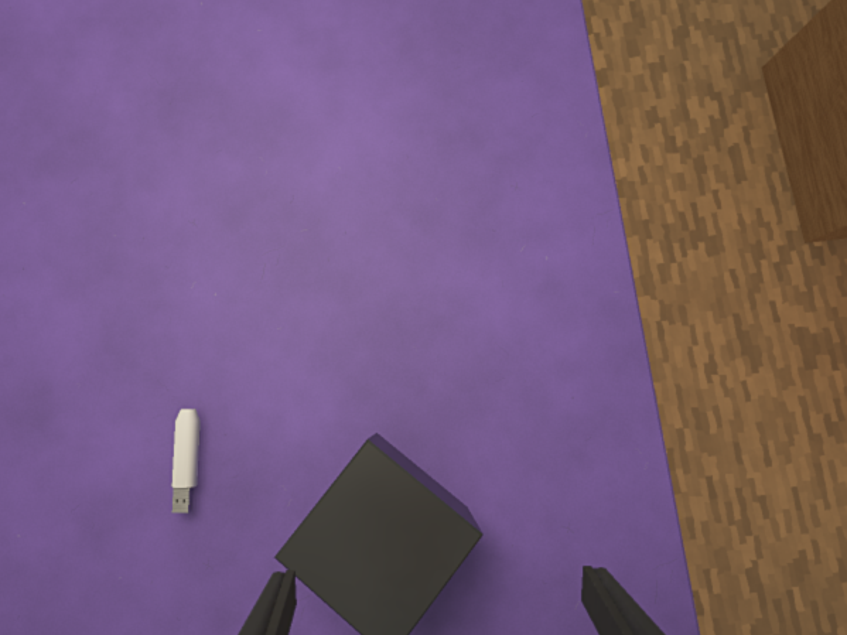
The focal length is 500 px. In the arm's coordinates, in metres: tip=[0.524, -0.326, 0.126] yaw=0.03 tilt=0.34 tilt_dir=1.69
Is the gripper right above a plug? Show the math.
Plug: at (185, 460)
Spot straight below the gripper: (427, 514)
Gap right in the picture ≈ -0.119 m
Gap up in the picture ≈ 0.018 m
Picture right, in the arm's axes = (cos(yaw), sin(yaw)) = (cos(0.03), sin(0.03)) = (1.000, 0.030)
Picture up, in the arm's axes = (-sin(yaw), cos(yaw)) = (-0.030, 1.000)
Move = gap right * picture right + gap up * picture up = -0.119 * (1.000, 0.030) + 0.018 * (-0.030, 1.000) = (-0.120, 0.014) m
Target = tip + move = (0.524, -0.326) + (-0.120, 0.014) = (0.404, -0.312) m
Distance to move = sqrt((-0.120)^2 + 0.014^2) = 0.121 m
Lined up (within 0.02 m)? 0.121 >= 0.02, so no
